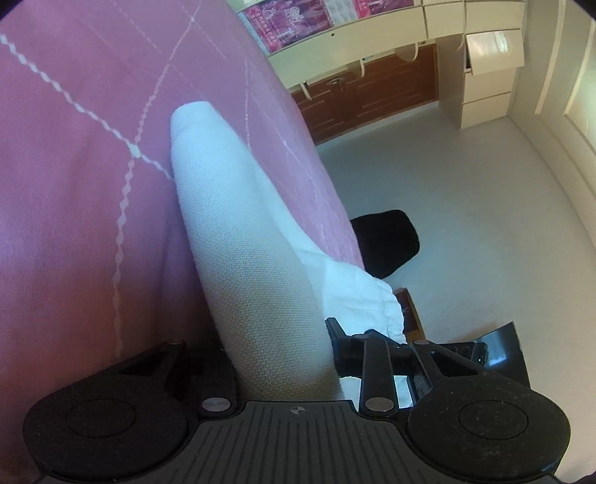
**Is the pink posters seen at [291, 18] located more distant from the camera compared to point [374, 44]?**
No

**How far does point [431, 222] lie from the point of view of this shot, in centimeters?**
Roughly 247.4 cm from the viewpoint.

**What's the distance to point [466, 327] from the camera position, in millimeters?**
2152 mm.

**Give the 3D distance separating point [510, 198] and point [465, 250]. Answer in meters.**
Best guess: 0.824 m.

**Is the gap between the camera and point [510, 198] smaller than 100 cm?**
No

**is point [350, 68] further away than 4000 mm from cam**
No

